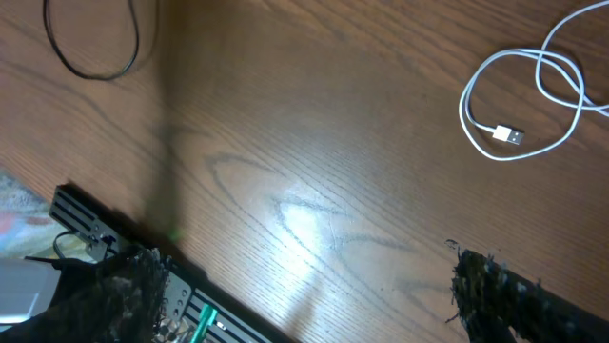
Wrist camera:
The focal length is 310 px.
Does the point at (456, 22) fall at a range of less than 20 centimeters from the camera? (yes/no) -> no
How far off is the point at (434, 160) from whoever took this picture, in cm? -> about 34.6 centimeters
Distance, the point at (494, 57) to the point at (377, 215), in cm? -> about 21.0 centimeters
For this image, is the camera closer to the point at (207, 144) or not, when compared with the point at (377, 215)? (yes/no) -> no
ok so the point at (127, 209) and the point at (494, 57), which one is further away from the camera in this shot -> the point at (127, 209)
Looking at this photo, what's the depth of the point at (587, 115), in cm? -> about 29.9 centimeters
How far is the point at (456, 22) located from the point at (207, 144), in cm? -> about 33.8 centimeters
